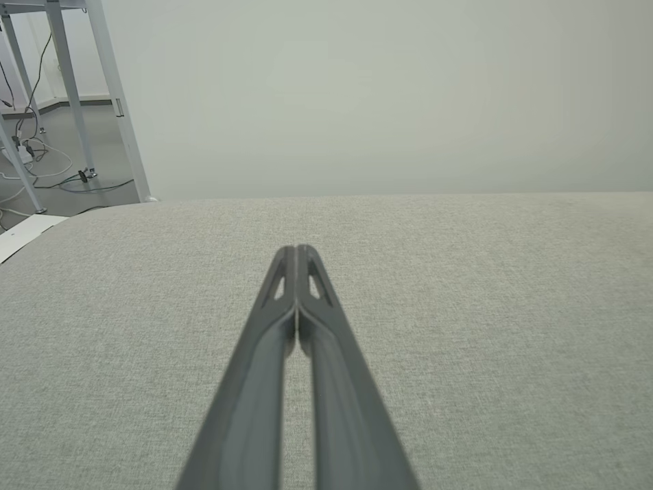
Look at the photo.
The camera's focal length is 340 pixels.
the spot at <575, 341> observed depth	10.6 inches
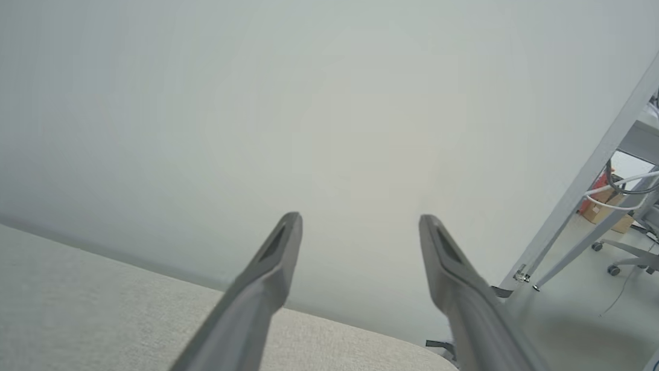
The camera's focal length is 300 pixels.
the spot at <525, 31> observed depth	14.6 inches
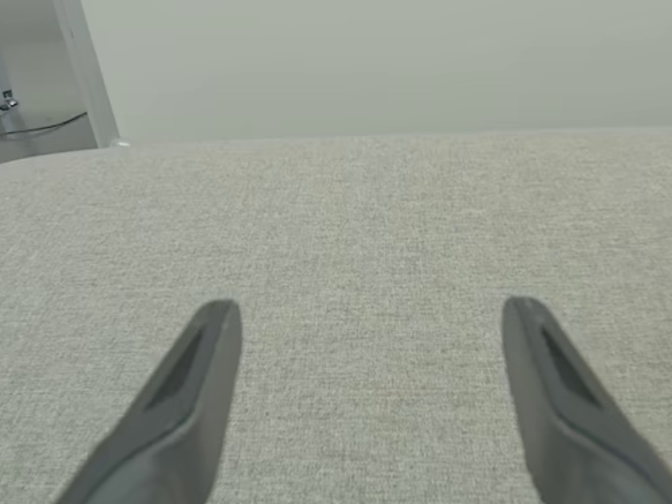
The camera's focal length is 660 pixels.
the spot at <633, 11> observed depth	23.0 inches
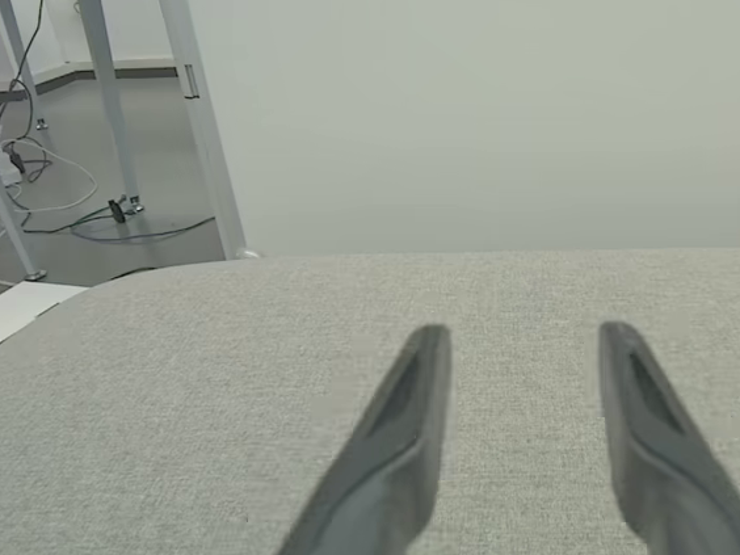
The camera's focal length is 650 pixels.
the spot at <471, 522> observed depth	9.8 inches
